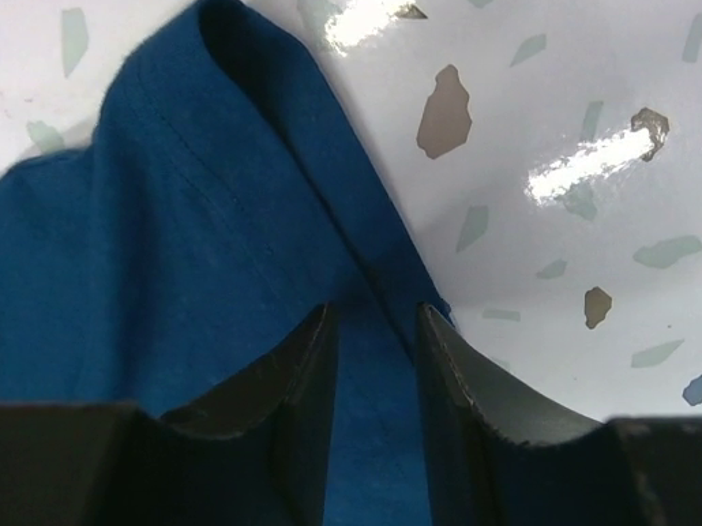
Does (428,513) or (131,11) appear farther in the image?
(428,513)

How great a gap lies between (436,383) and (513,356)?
0.07 metres

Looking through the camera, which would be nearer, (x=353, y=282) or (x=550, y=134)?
(x=550, y=134)

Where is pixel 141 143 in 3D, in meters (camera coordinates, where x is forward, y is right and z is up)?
(0.138, -0.053, 0.030)

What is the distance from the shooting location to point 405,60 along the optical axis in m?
0.13

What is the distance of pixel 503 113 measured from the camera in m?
0.13

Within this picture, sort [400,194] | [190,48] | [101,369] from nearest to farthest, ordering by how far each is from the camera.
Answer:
[190,48]
[400,194]
[101,369]

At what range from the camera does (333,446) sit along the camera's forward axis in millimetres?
181

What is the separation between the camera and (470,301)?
152 millimetres

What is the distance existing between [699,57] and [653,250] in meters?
0.05

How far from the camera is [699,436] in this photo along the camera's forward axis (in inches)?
1.24

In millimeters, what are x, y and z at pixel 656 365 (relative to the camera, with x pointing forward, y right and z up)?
(149, 88, -30)

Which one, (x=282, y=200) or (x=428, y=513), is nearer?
(x=282, y=200)

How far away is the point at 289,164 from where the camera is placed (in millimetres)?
138

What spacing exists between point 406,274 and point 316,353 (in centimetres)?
5.0

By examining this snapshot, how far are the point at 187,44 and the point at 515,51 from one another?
76 mm

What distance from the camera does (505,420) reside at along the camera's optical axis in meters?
0.07

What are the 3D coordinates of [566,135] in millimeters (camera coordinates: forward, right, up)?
(128, 53, 31)

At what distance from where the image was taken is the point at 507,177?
0.14 m

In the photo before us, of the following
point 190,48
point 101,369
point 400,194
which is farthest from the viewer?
point 101,369

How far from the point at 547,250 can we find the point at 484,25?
59 mm

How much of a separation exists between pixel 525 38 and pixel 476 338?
0.271 ft

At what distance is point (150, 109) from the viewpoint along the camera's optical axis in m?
0.13
